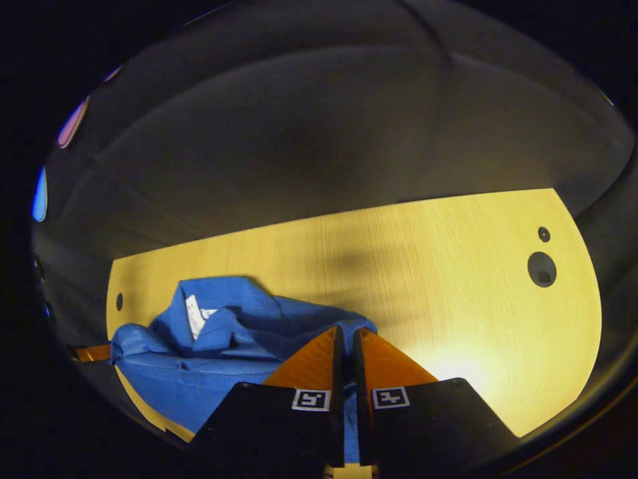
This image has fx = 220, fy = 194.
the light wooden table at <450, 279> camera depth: 21 cm
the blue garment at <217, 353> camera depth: 22 cm
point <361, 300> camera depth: 23 cm
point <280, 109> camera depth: 14 cm
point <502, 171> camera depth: 20 cm
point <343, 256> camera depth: 26 cm
